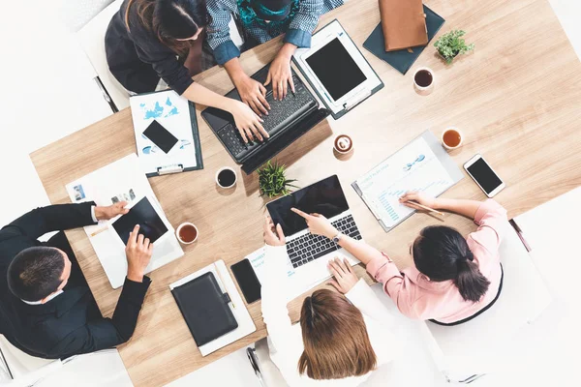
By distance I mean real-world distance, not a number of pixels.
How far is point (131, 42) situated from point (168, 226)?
2.64ft

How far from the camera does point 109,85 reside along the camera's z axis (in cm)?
199

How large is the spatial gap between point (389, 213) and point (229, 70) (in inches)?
33.6

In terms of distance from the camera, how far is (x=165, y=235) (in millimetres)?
1563

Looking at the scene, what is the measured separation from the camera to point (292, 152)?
1.67 meters

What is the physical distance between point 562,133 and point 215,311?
152 centimetres

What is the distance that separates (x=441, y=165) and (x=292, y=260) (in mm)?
693

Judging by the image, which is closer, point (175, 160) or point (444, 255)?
point (444, 255)

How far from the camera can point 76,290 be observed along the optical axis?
1679 mm

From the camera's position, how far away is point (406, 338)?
5.76 ft

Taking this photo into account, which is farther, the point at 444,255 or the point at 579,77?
the point at 579,77

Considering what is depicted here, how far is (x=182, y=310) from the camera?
155 centimetres

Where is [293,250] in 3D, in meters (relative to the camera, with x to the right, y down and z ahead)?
(0.01, 0.22, 1.62)

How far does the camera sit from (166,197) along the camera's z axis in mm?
1637

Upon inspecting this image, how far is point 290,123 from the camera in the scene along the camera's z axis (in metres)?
1.62

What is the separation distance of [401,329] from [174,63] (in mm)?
1403

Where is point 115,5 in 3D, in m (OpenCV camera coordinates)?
(-0.81, -0.88, 1.96)

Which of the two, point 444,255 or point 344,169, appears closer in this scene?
point 444,255

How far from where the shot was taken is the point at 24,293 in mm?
1450

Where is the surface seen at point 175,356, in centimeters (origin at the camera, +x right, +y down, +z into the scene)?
(-42, 60, 155)

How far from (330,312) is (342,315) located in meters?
0.04
